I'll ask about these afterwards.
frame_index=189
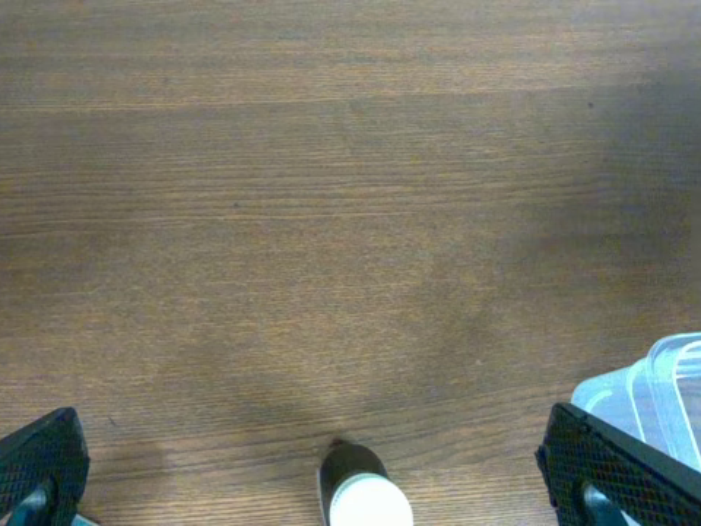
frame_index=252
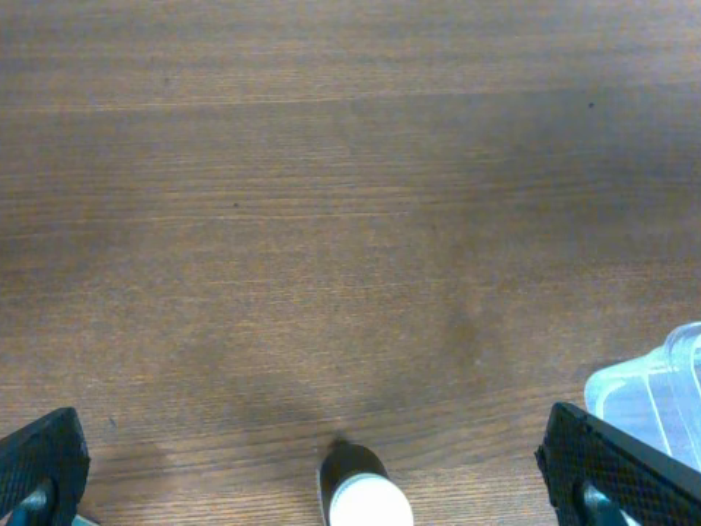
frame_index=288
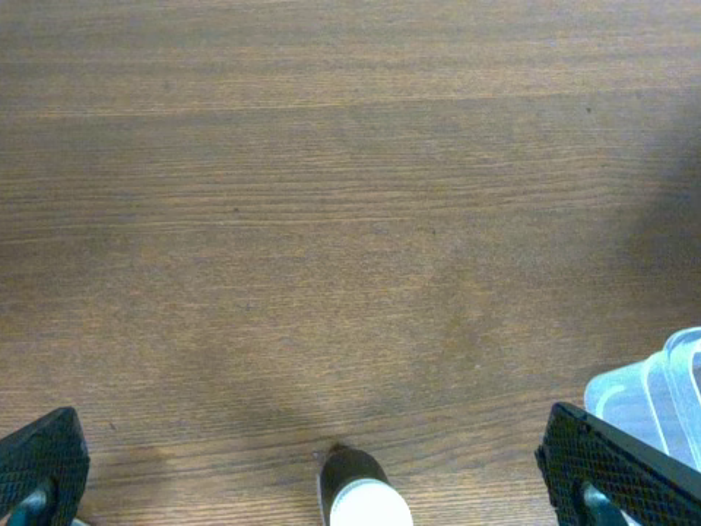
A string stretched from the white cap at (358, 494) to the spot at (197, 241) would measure 21 centimeters.
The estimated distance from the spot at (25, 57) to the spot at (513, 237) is 42 centimeters.
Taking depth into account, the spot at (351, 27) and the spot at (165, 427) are 36 centimeters apart.
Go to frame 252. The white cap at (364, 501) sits 18 centimeters from the camera.
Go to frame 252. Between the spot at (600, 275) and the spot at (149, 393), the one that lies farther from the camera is the spot at (600, 275).
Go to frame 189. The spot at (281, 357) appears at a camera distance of 30 centimeters.
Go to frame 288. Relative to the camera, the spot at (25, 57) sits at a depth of 38 centimeters.
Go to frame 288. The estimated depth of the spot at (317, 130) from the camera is 37 centimeters.
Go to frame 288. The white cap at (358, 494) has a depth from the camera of 18 centimeters.
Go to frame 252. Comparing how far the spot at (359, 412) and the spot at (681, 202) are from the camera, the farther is the spot at (681, 202).
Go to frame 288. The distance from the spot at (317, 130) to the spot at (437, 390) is 21 centimeters.
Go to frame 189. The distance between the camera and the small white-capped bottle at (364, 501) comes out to 18 centimeters.
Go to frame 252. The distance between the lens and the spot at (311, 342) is 31 centimeters.
